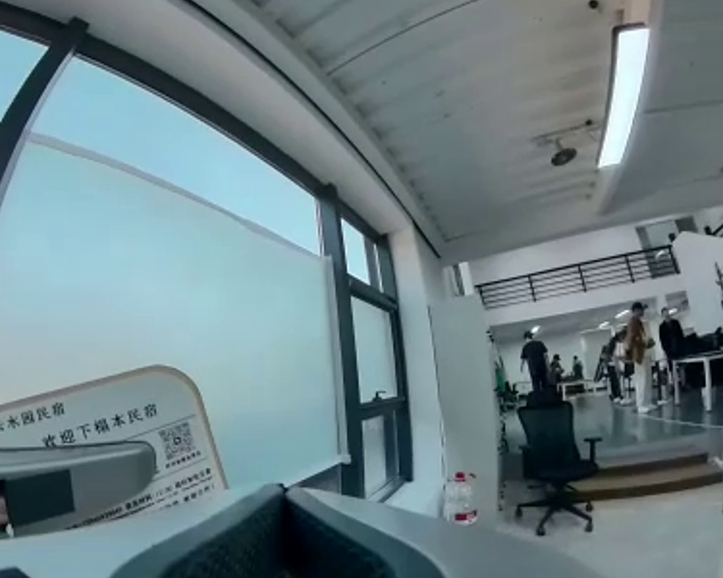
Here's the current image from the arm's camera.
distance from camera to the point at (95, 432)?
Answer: 0.09 metres, roughly.
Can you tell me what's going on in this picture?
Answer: A gripper's wide-angle view shows a sign with Chinese text and a QR code beside large windows, with an office chair and several people in a big open workspace beyond.
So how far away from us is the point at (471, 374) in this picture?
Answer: The point at (471, 374) sits about 2.15 metres away.
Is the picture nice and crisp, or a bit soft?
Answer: A bit soft, especially in the background
